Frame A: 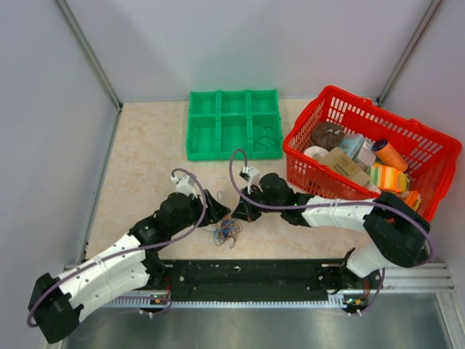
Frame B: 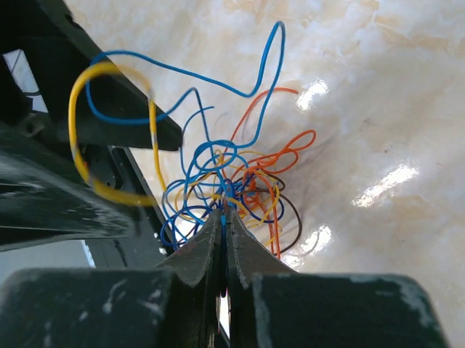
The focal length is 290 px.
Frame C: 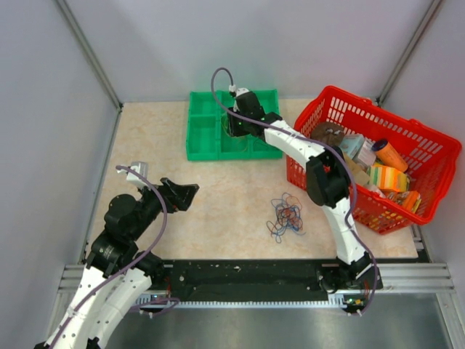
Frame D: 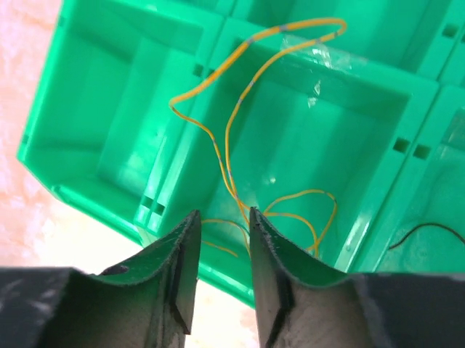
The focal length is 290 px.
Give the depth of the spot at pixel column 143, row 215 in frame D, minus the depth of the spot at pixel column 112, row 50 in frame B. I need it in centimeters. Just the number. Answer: -16.8
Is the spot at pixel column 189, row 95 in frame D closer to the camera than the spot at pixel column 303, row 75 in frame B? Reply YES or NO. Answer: YES
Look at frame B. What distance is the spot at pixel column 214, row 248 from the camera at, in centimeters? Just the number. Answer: 9.3
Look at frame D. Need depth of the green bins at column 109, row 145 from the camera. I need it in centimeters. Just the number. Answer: 27.7
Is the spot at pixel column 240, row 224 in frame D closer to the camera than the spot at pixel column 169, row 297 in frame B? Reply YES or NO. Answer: NO
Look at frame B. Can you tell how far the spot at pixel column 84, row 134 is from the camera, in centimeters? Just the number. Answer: 16.4
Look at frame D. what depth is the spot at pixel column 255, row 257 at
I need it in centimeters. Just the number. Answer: 11.0
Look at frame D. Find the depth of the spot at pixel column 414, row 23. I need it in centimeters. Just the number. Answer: 21.2
